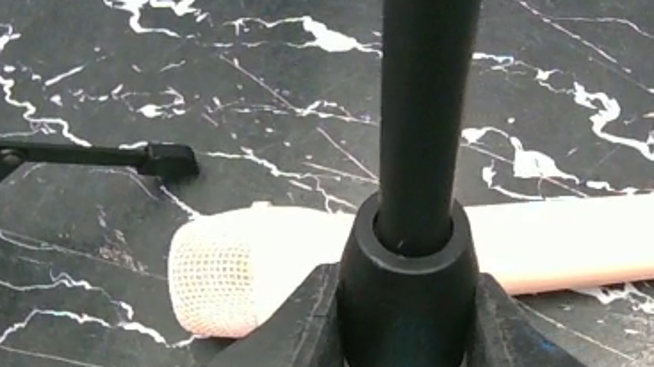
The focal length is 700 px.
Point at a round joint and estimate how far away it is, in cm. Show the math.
Position in the image: (403, 305)
Edge pixels: (338, 290), (473, 303)
Span in pixels = √((473 - 338)² + (303 - 290)²) = 136 px
Physical span ≈ 2.4 cm
Distance from the camera = focal length × physical span / span in pixels = 700 × 2.4 / 136 = 12.4 cm
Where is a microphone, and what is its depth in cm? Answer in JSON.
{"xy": [237, 264], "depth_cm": 23.0}
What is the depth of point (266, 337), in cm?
10.2
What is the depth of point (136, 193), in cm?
28.6
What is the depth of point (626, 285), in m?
0.275
